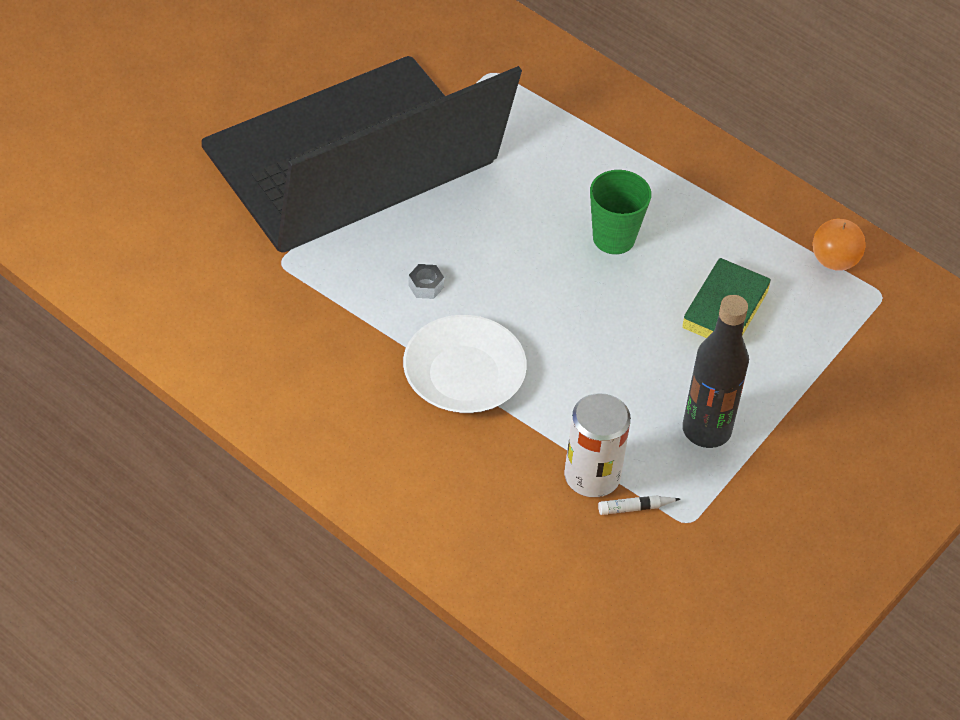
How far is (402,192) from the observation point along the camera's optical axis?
2.711 metres

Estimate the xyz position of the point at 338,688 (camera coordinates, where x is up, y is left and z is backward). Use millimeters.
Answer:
(-514, 221, -3326)

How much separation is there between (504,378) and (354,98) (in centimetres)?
49.8

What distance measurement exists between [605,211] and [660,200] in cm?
15.7

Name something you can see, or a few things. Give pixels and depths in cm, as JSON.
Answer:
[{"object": "laptop", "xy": [361, 158], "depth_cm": 257.1}, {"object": "sponge", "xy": [719, 287], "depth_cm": 263.9}]

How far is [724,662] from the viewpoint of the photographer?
2342 millimetres

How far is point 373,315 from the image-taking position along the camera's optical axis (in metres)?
2.619

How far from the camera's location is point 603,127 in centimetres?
283.3

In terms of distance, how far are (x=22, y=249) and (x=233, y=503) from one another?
96.2 cm

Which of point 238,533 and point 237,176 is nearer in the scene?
point 237,176

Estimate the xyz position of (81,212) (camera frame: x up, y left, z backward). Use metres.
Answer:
(0.187, 0.506, -2.699)

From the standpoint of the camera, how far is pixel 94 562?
3446 mm

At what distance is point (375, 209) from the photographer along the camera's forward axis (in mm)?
2710

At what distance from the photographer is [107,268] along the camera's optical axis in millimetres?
2645

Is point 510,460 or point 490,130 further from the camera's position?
point 490,130

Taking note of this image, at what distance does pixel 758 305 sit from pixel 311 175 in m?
0.577

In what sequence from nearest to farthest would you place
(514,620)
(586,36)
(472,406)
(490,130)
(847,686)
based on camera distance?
1. (514,620)
2. (472,406)
3. (490,130)
4. (847,686)
5. (586,36)

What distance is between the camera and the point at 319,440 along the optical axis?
2500mm
